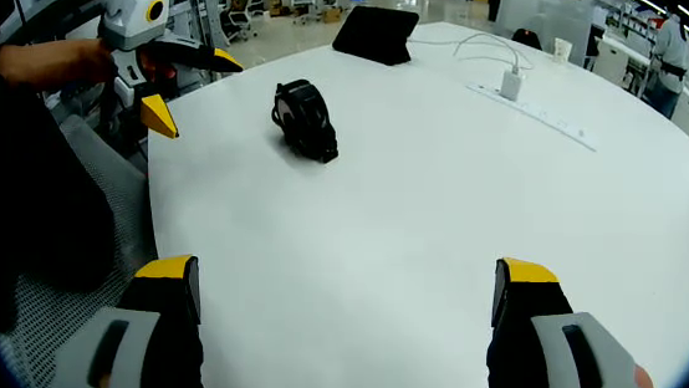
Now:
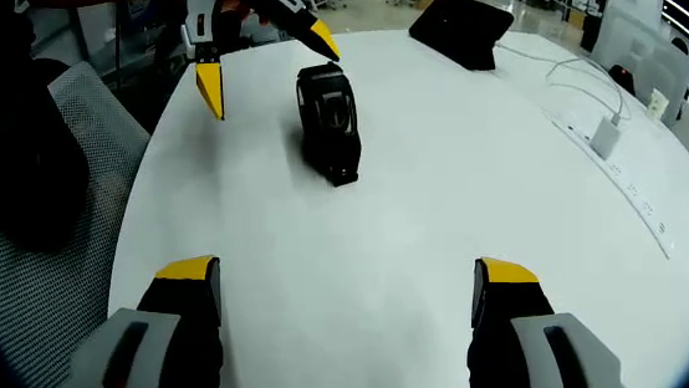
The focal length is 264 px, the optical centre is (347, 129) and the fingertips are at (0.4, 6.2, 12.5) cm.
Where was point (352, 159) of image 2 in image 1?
[333, 141]
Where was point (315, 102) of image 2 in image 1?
[299, 106]
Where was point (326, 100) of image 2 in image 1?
[307, 102]
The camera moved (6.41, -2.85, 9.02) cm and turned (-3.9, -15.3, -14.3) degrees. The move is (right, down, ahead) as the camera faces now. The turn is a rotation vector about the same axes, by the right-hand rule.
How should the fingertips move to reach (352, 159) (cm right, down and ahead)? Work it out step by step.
Match in image 1: (333, 141)
Lens distortion: small
Corrected for the turn = (333, 141) rotated by (3.9, 15.3, 14.3) degrees = (403, 128)
Shift in x = 403 - 352 = 51 px
Pixels from centre = 403 - 347 = 56 px
Depth = (focal length * move right - pixels from centre * move ahead) / shift = (264 * 6.41 - 56 * 9.02) / 51 = (1692.24 - 505.12) / 51 = 1187.12 / 51 = 23.3 cm
Right of the camera = (x - centre x) * depth / focal length = (352 - 347) * 23.3 / 264 = 0.4 cm
Down from the camera = (y - centre y) * depth / focal length = (159 - 129) * 23.3 / 264 = 2.6 cm
Offset = (right, down, depth) - fingertips = (0.4, 2.6, 23.3) - (0.4, 6.2, 12.5) = (0.0, -3.6, 10.8) cm
Between the fingers? no
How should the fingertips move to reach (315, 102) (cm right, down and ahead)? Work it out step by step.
Match in image 1: (299, 106)
Lens distortion: small
Corrected for the turn = (299, 106) rotated by (3.9, 15.3, 14.3) degrees = (379, 86)
Shift in x = 379 - 315 = 64 px
Pixels from centre = 379 - 347 = 32 px
Depth = (focal length * move right - pixels from centre * move ahead) / shift = (264 * 6.41 - 32 * 9.02) / 64 = (1692.24 - 288.64) / 64 = 1403.6 / 64 = 21.9 cm
Right of the camera = (x - centre x) * depth / focal length = (315 - 347) * 21.9 / 264 = -2.7 cm
Down from the camera = (y - centre y) * depth / focal length = (102 - 129) * 21.9 / 264 = -2.2 cm
Offset = (right, down, depth) - fingertips = (-2.7, -2.2, 21.9) - (0.4, 6.2, 12.5) = (-3.1, -8.4, 9.4) cm
Between the fingers? no
